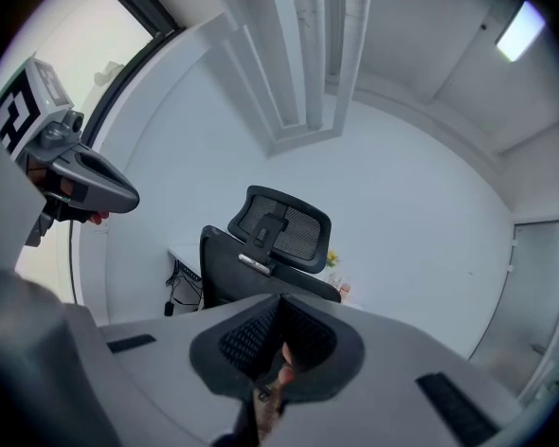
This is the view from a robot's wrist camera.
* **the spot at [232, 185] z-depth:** 946 mm.
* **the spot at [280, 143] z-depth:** 1154 mm.
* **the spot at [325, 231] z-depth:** 384 mm.
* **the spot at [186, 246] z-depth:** 728 mm.
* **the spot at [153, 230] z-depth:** 536 mm.
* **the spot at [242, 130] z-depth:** 806 mm.
